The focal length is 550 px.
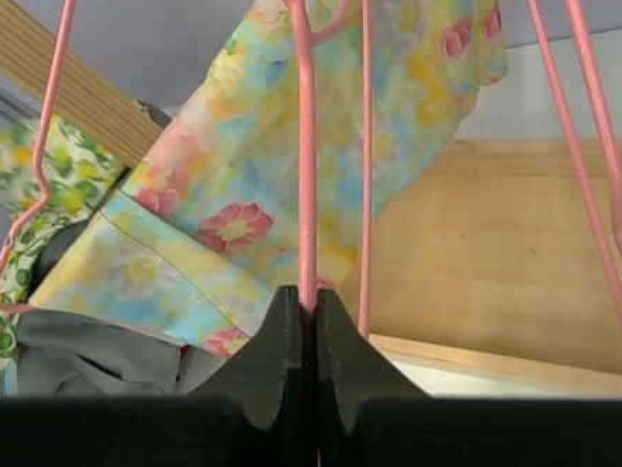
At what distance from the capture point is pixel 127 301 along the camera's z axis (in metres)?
0.332

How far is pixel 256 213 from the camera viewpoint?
0.344m

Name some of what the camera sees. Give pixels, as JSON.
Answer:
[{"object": "pink hanger", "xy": [306, 169]}]

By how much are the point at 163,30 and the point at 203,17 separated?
6.8 centimetres

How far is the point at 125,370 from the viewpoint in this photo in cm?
55.3

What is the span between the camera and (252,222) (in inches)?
13.64

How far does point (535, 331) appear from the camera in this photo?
0.525 meters

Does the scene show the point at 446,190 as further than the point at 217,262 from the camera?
Yes

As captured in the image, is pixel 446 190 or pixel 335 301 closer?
pixel 335 301

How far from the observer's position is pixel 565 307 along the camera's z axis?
52.3 centimetres

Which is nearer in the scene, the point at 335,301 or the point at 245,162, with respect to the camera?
the point at 335,301

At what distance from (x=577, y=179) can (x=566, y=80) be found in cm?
13.4

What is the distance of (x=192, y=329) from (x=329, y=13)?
21.6 cm

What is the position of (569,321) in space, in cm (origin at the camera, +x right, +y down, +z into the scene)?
(24.4, 8.3, 51.6)

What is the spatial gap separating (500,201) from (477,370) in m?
0.193

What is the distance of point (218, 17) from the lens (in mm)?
685

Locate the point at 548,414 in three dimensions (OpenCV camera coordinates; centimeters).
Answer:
(1.5, 1.1, 3.3)

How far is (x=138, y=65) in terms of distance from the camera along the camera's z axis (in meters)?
0.802
